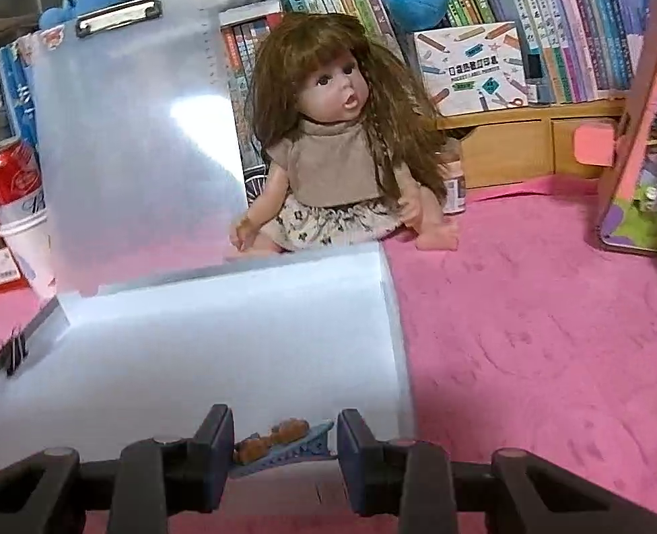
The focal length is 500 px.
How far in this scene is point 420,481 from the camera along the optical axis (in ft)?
0.258

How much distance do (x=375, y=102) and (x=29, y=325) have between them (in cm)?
36.9

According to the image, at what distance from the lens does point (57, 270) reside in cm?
48.7

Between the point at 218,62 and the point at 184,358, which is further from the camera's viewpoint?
the point at 218,62

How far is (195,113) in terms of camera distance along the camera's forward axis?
496 millimetres

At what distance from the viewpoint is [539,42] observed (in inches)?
19.53

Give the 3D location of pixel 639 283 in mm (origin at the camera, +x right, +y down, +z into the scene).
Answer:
(242, 9, 335)

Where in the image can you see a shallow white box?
(398, 354)

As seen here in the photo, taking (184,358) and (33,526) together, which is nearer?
(33,526)

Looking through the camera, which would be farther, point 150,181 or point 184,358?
point 150,181

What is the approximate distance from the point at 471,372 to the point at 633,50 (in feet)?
1.671

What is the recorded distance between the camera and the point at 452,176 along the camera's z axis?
0.488 metres

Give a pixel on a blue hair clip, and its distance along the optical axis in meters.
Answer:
(290, 446), 0.142 meters

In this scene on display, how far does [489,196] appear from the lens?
531mm

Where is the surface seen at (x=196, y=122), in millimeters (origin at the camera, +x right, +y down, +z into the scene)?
(-134, -152, 496)

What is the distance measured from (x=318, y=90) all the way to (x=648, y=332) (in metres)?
0.327

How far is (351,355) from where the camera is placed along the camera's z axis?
1.050ft

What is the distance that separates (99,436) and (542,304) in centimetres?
31.5

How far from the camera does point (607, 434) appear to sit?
8.74 inches
